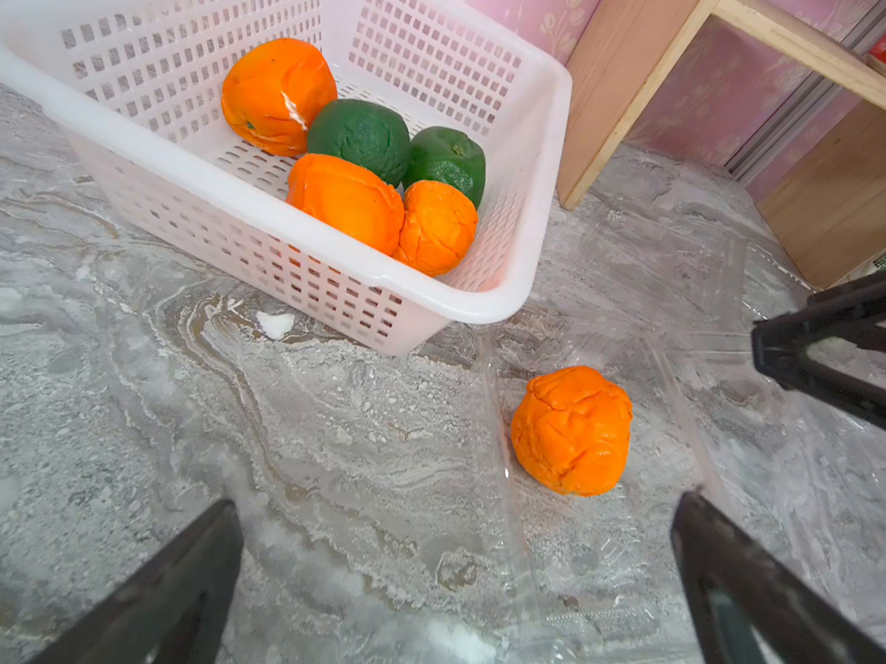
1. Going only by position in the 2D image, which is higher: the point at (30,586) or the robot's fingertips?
The robot's fingertips
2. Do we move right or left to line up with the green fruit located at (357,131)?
Left
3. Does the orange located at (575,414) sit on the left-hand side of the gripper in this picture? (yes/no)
No
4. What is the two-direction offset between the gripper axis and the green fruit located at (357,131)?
6.7 centimeters to the left, then 3.2 centimeters up
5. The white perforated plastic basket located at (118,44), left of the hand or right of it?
Left
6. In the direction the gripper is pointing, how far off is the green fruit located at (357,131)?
~23.2 centimeters
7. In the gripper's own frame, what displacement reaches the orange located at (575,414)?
6.1 centimeters to the right, then 8.0 centimeters down, then 11.1 centimeters forward
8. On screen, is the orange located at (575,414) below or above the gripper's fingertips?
Above
